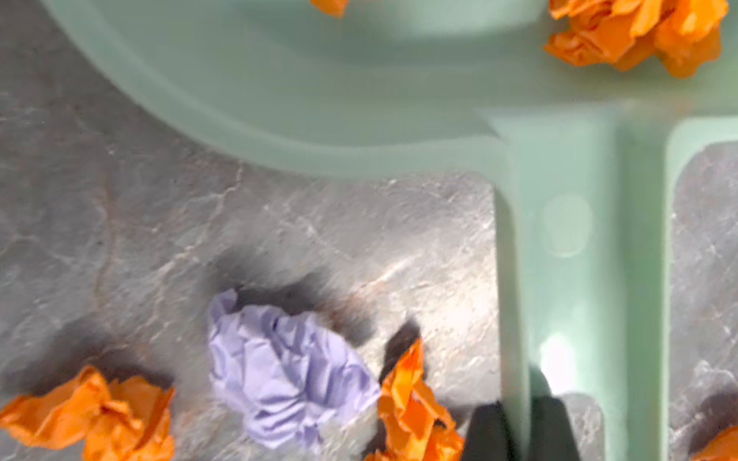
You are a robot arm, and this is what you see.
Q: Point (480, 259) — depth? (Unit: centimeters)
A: 15.6 centimeters
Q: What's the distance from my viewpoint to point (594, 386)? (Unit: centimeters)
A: 9.4 centimeters
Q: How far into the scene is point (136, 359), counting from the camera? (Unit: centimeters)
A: 16.3 centimeters
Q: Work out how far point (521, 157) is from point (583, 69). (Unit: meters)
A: 0.032 meters
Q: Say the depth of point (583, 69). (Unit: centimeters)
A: 10.0 centimeters
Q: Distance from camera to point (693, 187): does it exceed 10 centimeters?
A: yes
